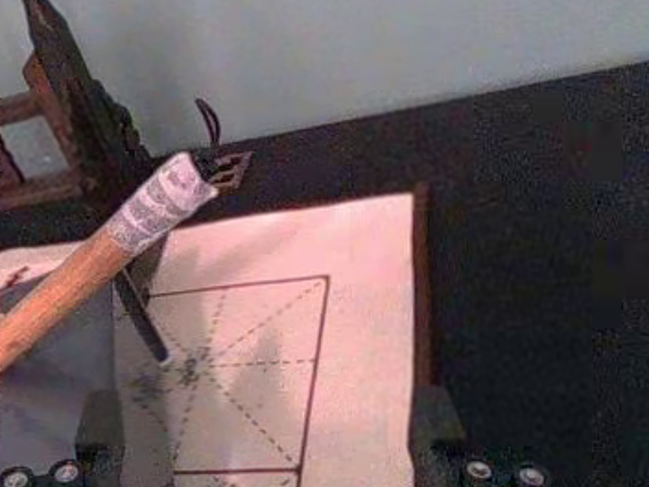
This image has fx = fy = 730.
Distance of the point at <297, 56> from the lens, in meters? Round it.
The camera is 0.42 m from the point at <297, 56>.
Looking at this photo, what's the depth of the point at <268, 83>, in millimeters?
That's 434 mm.
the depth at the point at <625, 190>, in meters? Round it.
Maybe 0.33 m.
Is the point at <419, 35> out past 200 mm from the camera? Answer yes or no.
yes
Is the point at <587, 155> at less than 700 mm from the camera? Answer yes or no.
yes
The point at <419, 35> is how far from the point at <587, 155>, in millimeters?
About 115 mm, straight-line.
